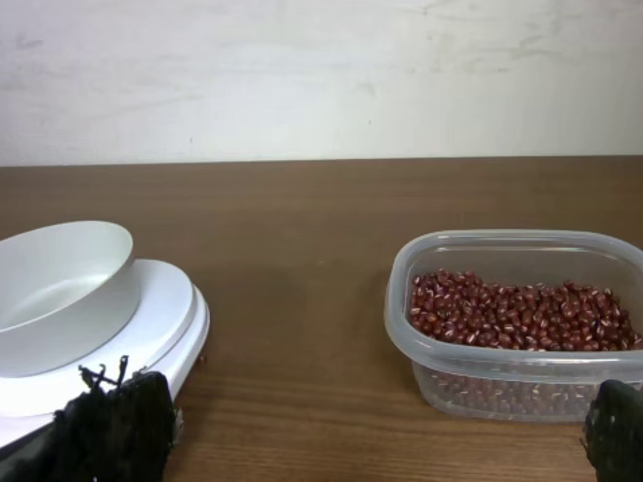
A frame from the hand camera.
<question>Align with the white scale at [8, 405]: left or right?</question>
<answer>Easy: left.</answer>
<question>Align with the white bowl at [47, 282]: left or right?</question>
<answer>Easy: left.</answer>
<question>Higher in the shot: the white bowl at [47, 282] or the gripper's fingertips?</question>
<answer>In the shot, the white bowl at [47, 282] appears higher than the gripper's fingertips.</answer>
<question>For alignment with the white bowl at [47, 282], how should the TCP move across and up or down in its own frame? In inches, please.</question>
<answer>Go 10.0 in left and 3.7 in down.</answer>
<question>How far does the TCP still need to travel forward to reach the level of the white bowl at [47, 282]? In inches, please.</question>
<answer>The white bowl at [47, 282] is 8.2 in ahead.</answer>
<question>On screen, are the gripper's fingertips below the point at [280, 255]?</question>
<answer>Yes.</answer>
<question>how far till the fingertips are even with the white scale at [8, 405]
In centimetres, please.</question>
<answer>11.2 cm along the approach axis.</answer>
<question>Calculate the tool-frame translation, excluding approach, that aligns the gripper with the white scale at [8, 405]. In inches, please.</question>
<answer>Shift 8.5 in left and 4.7 in down.</answer>
